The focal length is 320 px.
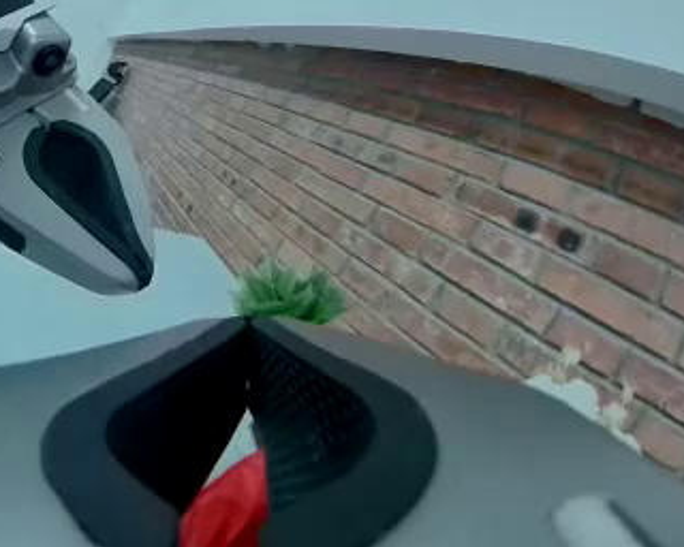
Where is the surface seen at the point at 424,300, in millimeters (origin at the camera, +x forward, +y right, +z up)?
(616, 147, -50)

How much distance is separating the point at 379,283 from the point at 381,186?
19.5cm

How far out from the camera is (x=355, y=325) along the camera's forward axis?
0.685 metres

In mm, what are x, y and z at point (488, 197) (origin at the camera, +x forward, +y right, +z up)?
(561, 260, 119)

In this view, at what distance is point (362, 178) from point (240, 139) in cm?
52.1

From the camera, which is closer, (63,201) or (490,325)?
(63,201)

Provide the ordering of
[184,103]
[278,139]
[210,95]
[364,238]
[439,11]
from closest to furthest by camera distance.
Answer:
[439,11] → [364,238] → [278,139] → [210,95] → [184,103]

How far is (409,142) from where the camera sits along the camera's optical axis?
0.641 meters

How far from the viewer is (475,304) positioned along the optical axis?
571mm

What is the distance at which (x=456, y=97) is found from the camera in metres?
0.585

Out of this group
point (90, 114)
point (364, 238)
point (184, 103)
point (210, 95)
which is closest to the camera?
point (90, 114)

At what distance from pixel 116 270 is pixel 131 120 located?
88.90 inches

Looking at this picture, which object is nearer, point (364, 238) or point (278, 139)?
point (364, 238)

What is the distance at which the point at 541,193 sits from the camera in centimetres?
51.3

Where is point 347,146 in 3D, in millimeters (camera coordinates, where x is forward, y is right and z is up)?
(726, 21, 291)

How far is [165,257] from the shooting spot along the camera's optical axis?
0.778 meters

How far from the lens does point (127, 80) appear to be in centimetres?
198.1

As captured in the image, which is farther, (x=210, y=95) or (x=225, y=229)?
(x=210, y=95)

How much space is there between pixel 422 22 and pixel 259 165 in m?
0.598

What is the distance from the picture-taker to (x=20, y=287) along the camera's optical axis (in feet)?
1.292

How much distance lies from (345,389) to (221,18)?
1.378 meters

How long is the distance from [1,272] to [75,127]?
511 millimetres

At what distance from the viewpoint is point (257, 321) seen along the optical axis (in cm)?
11.2
